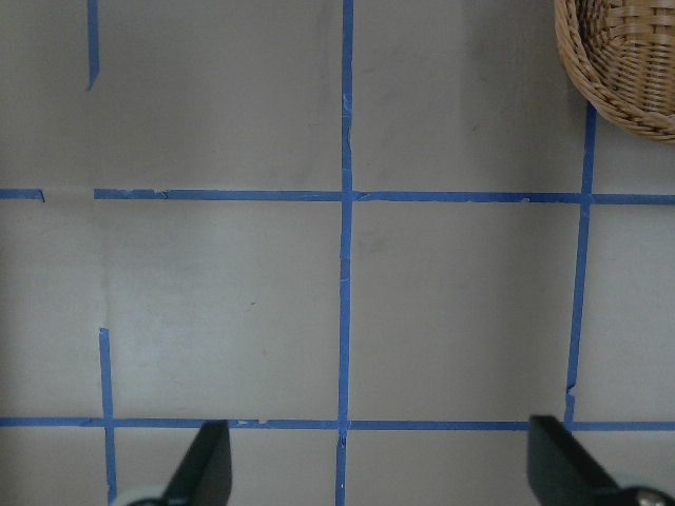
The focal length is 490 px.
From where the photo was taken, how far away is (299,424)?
1.668 feet

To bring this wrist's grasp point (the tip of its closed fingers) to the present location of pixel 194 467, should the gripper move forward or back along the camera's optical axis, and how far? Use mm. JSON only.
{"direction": "back", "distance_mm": 41}

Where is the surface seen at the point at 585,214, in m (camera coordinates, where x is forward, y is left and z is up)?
(0.482, -0.244, 0.040)

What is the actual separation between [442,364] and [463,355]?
2.3cm

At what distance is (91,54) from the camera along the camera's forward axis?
18.11 inches

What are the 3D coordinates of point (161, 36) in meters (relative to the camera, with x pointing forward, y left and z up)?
(0.458, 0.166, 0.205)

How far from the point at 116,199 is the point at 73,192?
0.042 meters

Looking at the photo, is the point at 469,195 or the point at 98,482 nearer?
the point at 469,195

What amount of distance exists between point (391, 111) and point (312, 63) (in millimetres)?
87

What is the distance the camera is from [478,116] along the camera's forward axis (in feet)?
1.539

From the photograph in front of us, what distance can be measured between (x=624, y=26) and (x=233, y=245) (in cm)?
41.8

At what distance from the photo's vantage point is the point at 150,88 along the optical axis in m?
0.464

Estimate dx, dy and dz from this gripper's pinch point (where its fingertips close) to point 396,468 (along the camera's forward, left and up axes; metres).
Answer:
(0.355, -0.048, -0.168)

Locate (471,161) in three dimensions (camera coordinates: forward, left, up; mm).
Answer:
(475, -129, 90)

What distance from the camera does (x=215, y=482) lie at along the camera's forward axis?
13.0 centimetres

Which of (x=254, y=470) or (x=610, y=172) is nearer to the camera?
(x=610, y=172)

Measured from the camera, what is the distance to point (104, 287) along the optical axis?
48.8cm

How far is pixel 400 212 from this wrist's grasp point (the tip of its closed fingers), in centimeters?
33.9

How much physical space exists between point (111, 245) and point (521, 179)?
408 mm

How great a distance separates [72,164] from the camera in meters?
0.473

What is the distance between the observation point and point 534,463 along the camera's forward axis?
0.141 m

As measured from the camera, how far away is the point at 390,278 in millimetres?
489

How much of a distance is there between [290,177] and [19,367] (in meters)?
0.338

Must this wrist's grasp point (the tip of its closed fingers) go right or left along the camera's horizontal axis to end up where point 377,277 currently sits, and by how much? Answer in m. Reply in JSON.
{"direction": "right", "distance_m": 0.026}
